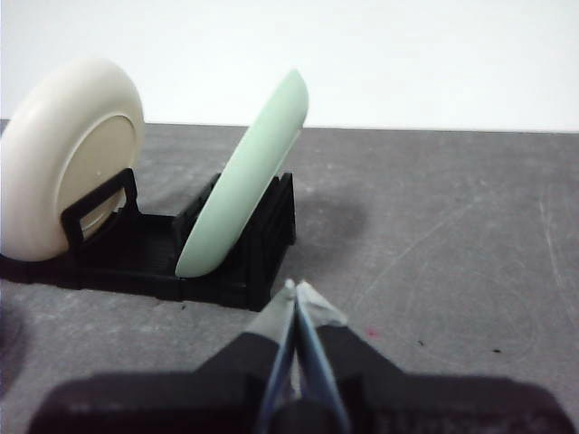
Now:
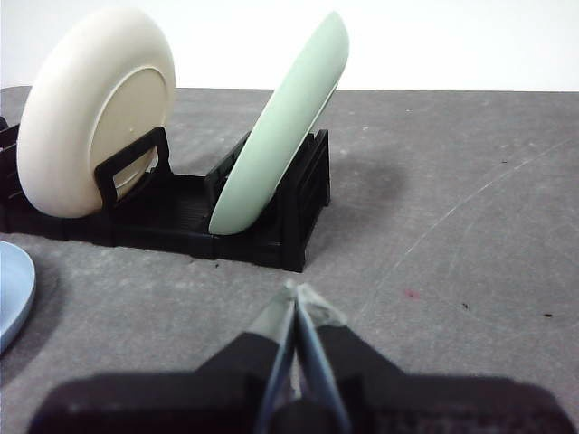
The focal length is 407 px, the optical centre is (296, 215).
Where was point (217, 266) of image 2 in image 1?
[183, 308]
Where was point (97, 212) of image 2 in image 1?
[62, 254]
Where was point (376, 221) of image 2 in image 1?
[339, 259]
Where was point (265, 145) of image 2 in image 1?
[230, 196]
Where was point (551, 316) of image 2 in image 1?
[499, 351]
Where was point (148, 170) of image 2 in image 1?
[116, 210]
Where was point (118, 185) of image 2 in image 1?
[84, 228]
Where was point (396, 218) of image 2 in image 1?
[358, 256]
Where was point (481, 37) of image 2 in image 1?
[436, 81]
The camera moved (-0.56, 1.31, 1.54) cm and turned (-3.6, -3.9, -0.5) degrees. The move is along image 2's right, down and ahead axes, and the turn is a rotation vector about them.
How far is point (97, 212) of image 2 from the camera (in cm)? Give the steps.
Same point in image 1: (62, 254)
Lens distortion: small
Corrected for the turn = (62, 254) rotated by (3.6, 3.9, 0.5) degrees = (98, 226)
Shift in y = 226 - 212 = 14 px
Pixels from centre = 226 - 215 = 11 px
Depth = (focal length · move down - pixels from centre · move ahead) / shift = (407 · 1.31 - 11 · 1.54) / 14 = (533.17 - 16.94) / 14 = 516.23 / 14 = 36.9 cm
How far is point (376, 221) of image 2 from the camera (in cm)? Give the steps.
Same point in image 1: (339, 259)
Lens distortion: small
Corrected for the turn = (339, 259) rotated by (3.6, 3.9, 0.5) degrees = (367, 234)
Shift in y = 234 - 221 = 13 px
Pixels from centre = 234 - 215 = 19 px
Depth = (focal length · move down - pixels from centre · move ahead) / shift = (407 · 1.31 - 19 · 1.54) / 13 = (533.17 - 29.26) / 13 = 503.91 / 13 = 38.8 cm
